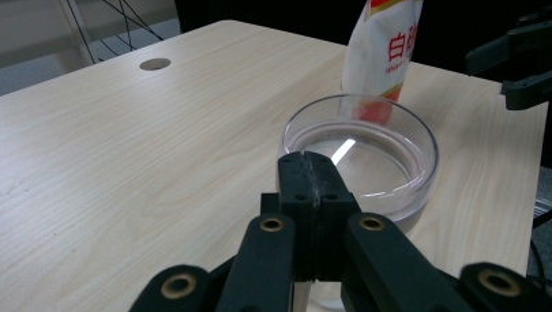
Depth reading at pixel (389,71) (metres)? Digits only. 0.243
Camera distance of pixel (195,168) (metres)? Digits only. 0.291
How far does the camera sit from pixel (96,164) (metres)? Digits only. 0.297
i need the depth for pixel (301,173)
I need it in metres. Digits only. 0.100
Estimate the camera's range to pixel (292,37). I need it in metres. Digits only. 0.574
Depth estimate for pixel (139,33), please. I need it in metres. Digits only. 1.396
Tell me how far into the scene pixel (276,220) sits, measured from the camera. I need it in metres. Digits only. 0.074
